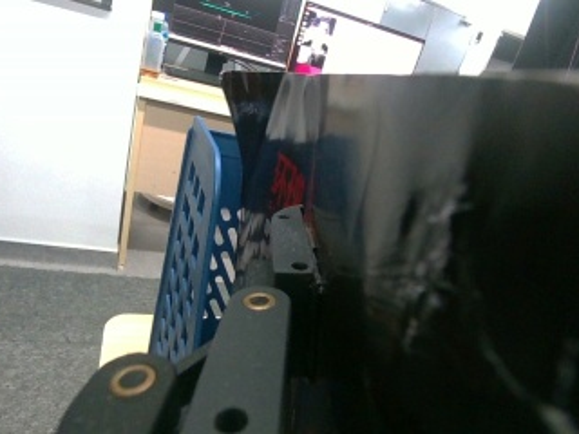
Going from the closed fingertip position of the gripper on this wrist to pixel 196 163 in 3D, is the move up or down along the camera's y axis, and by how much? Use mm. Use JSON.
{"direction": "up", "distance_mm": 34}

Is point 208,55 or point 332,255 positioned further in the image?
point 208,55

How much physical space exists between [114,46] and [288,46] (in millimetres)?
836

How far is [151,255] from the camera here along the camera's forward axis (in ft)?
5.575

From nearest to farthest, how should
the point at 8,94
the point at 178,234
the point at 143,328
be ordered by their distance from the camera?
the point at 178,234, the point at 143,328, the point at 8,94

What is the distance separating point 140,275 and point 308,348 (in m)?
1.599

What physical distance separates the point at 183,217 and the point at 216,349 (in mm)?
159

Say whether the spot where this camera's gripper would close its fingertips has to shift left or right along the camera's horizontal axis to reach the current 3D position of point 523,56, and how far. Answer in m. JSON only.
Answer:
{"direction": "right", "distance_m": 0.825}

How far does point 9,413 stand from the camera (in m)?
0.914

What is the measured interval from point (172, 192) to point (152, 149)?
18.9 centimetres

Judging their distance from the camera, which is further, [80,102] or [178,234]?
[80,102]

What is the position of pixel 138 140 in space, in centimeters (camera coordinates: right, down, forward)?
(-53.5, -27.2, 136.4)

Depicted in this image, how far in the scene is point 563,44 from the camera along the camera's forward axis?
1373 millimetres

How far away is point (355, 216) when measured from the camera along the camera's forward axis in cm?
7.9

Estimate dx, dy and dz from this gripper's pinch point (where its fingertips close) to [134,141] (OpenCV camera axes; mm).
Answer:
(-552, -273, 1248)

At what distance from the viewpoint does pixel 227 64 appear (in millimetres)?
1828

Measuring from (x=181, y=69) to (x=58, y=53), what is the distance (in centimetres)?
51.8

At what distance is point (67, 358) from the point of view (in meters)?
1.101

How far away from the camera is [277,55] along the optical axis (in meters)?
1.807

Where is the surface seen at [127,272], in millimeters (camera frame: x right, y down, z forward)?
(-653, 222, 1553)

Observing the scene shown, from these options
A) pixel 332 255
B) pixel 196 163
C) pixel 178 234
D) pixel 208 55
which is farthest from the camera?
pixel 208 55

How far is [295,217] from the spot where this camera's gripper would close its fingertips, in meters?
0.009

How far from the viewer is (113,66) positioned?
1.249 m

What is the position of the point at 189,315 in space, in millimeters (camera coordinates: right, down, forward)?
(-45, 44, 172)

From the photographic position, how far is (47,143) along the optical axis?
1289 millimetres

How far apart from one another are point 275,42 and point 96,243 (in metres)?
1.167

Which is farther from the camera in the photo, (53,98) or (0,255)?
(0,255)
